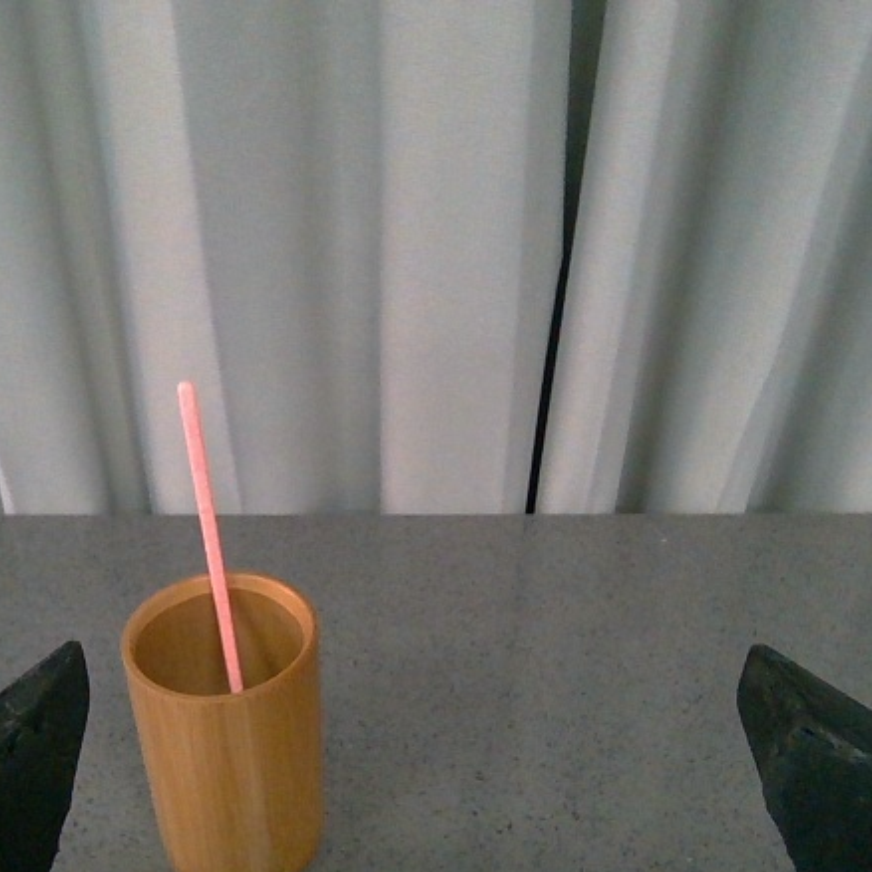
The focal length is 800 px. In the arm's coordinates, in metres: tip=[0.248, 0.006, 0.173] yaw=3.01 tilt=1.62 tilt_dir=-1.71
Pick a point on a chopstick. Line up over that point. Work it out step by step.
Chopstick: pixel (208, 530)
Spot straight below the gripper: below the picture
Offset right in the picture ≈ -0.067 m
Offset up in the picture ≈ 0.229 m
Picture right, in the arm's axes = (cos(yaw), sin(yaw)) = (cos(3.01), sin(3.01)) = (-0.991, 0.131)
Picture up, in the arm's axes = (-sin(yaw), cos(yaw)) = (-0.131, -0.991)
Move = offset right × picture right + offset up × picture up = -0.067 × (-0.991, 0.131) + 0.229 × (-0.131, -0.991) = (0.036, -0.236) m
Goal = tip + move = (0.248, 0.006) + (0.036, -0.236) = (0.284, -0.230) m
Distance to move = √(0.036² + (-0.236)²) = 0.239 m
Lined up before the move (within 0.02 m)? 0.239 ≥ 0.02, so no
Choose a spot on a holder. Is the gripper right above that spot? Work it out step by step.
Holder: pixel (227, 739)
Spot straight below the gripper: below the picture
Offset right in the picture ≈ -0.052 m
Offset up in the picture ≈ 0.150 m
Picture right, in the arm's axes = (cos(yaw), sin(yaw)) = (cos(3.01), sin(3.01)) = (-0.991, 0.131)
Picture up, in the arm's axes = (-sin(yaw), cos(yaw)) = (-0.131, -0.991)
Move = offset right × picture right + offset up × picture up = -0.052 × (-0.991, 0.131) + 0.150 × (-0.131, -0.991) = (0.032, -0.155) m
Goal = tip + move = (0.248, 0.006) + (0.032, -0.155) = (0.280, -0.149) m
Distance to move = √(0.032² + (-0.155)²) = 0.158 m
Lined up (within 0.02 m)? 0.158 ≥ 0.02, so no
